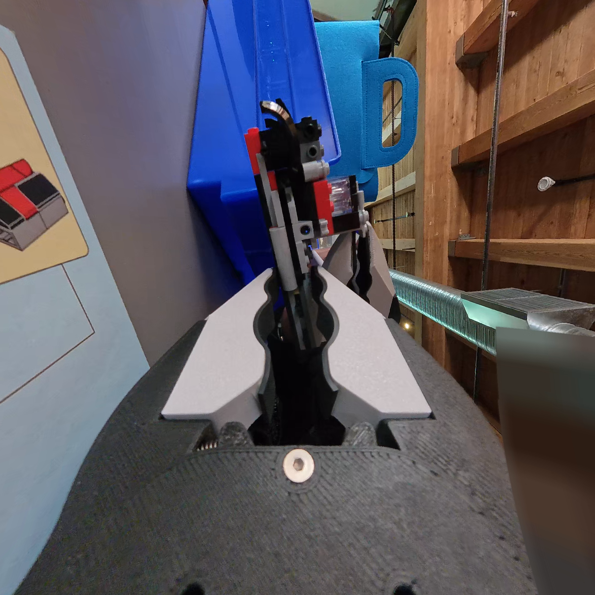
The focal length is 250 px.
The surface at x=108, y=272 is at a depth of 9.0 cm.
The surface at x=531, y=249 is at a depth of 242.7 cm.
The surface at x=261, y=227 is at a depth of 18.3 cm.
The surface at x=233, y=200 is at a depth of 15.7 cm.
The surface at x=129, y=8 is at a depth of 12.1 cm.
